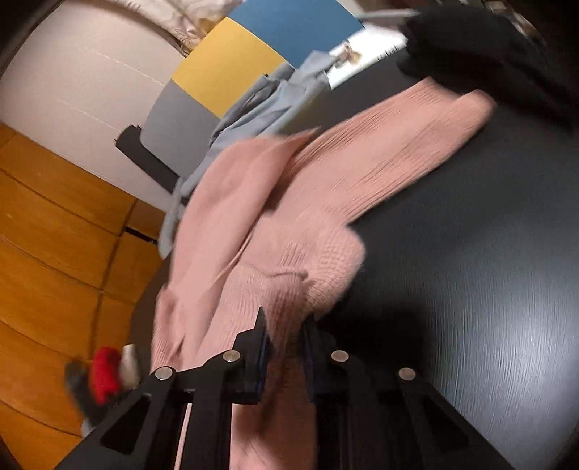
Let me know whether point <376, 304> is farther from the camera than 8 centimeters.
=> Yep.
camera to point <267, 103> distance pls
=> Depth: 66.9 centimeters.
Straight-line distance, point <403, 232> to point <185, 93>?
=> approx 103.7 centimeters
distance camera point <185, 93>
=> It's roughly 72.3 centimeters from the lens.
